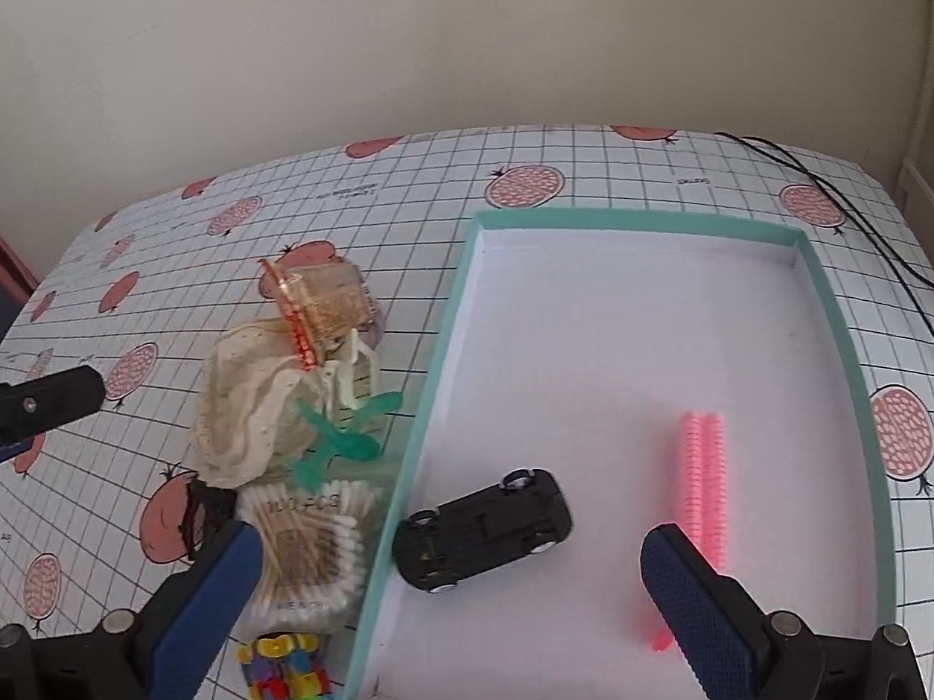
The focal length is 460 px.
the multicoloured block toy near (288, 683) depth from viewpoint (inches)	6
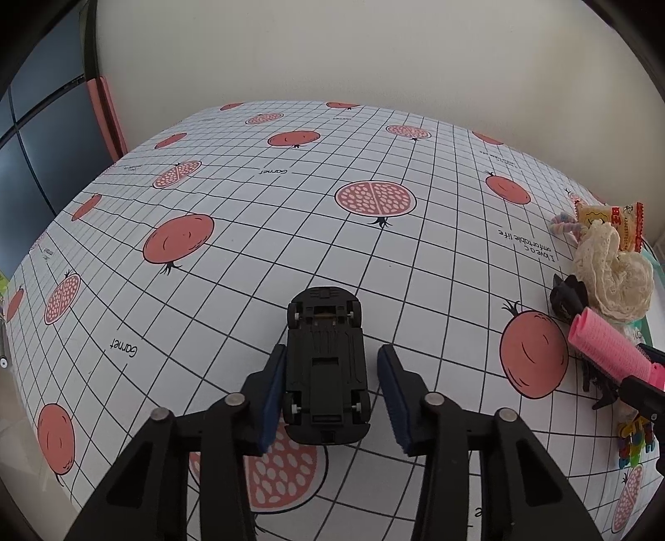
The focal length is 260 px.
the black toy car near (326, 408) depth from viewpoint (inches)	3
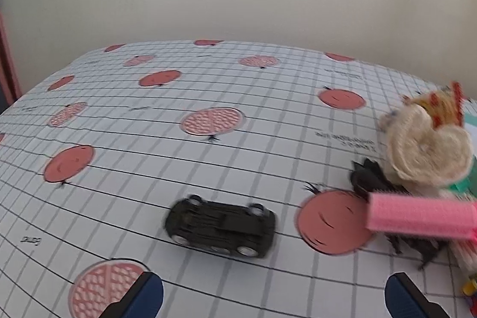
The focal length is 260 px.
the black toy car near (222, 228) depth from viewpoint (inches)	6
